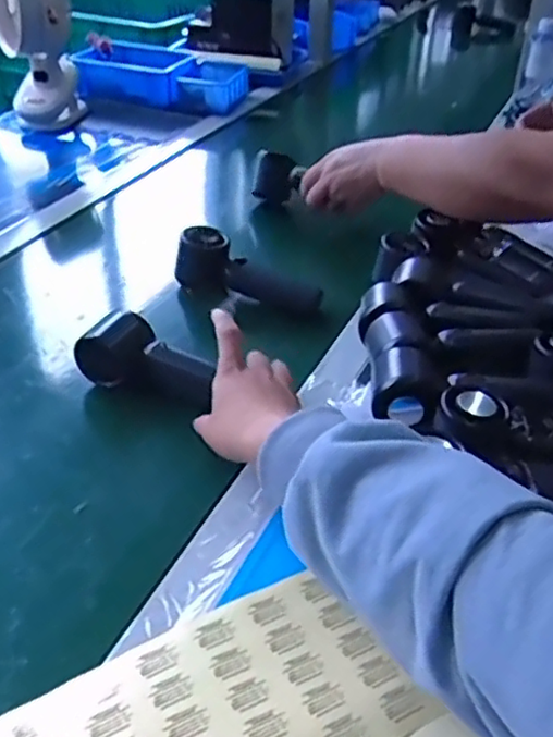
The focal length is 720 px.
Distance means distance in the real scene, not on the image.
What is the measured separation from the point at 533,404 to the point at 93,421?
370 millimetres

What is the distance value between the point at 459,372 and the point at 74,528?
334 mm

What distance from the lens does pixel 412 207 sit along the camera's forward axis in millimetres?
842

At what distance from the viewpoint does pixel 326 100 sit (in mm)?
1674

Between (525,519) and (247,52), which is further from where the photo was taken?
(247,52)

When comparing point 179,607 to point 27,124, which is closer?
point 179,607

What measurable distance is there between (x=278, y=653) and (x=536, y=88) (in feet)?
3.749

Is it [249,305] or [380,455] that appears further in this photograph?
[249,305]

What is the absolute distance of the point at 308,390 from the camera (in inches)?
26.65

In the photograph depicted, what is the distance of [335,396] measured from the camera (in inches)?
25.83

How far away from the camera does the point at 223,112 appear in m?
1.324

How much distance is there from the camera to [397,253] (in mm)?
786

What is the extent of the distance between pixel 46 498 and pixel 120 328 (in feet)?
0.561

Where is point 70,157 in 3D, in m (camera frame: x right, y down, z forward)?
(-0.367, -0.376, 1.319)

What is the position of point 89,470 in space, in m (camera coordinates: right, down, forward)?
(-0.146, 0.080, 0.569)

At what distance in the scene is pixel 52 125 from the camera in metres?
1.243

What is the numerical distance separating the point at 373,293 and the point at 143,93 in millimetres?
818

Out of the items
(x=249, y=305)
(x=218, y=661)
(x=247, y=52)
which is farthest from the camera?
(x=247, y=52)

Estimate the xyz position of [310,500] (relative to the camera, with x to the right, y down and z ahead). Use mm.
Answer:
(19, 74, 401)

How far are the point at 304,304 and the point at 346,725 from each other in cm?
46.3

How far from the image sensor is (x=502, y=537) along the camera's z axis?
0.316 m

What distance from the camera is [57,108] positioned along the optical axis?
1.237 m

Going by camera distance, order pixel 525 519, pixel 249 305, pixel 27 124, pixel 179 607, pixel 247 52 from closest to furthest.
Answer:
pixel 525 519 → pixel 179 607 → pixel 249 305 → pixel 27 124 → pixel 247 52
